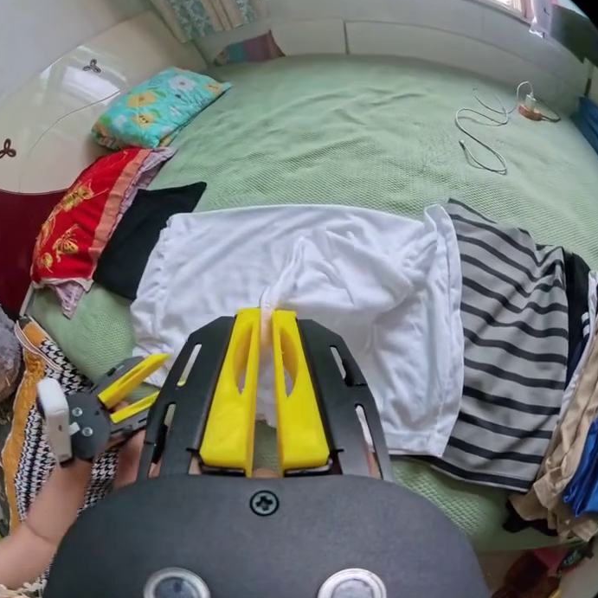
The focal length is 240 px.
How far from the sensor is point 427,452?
231 millimetres

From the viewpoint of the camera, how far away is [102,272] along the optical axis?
19.11 inches

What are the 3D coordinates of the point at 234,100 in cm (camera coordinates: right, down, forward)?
(-22.6, -78.0, 74.8)

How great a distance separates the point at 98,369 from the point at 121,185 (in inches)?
21.20

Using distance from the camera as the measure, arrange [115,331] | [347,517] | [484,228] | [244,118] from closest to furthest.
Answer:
1. [347,517]
2. [484,228]
3. [115,331]
4. [244,118]

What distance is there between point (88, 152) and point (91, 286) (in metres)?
0.627

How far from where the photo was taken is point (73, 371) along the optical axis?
1.559ft

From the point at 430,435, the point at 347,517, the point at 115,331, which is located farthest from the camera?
the point at 115,331

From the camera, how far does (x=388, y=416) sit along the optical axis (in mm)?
262

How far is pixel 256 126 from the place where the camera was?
0.612m

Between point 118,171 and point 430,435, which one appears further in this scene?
point 118,171

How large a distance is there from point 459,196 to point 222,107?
87.3 cm

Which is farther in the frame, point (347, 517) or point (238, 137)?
point (238, 137)

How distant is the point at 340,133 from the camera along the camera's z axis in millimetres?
521

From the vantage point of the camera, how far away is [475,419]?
0.229m

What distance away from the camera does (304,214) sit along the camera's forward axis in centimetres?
42.5

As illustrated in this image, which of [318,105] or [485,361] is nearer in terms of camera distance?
[485,361]

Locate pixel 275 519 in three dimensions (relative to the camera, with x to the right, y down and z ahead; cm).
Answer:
(-0.4, 4.7, 3.8)

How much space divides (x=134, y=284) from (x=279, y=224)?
333 mm

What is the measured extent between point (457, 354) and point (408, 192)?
1.005ft

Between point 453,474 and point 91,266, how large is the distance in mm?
889

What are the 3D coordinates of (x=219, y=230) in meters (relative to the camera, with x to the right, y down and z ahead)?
(-0.153, -0.136, 0.448)

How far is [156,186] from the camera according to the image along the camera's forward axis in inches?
23.87
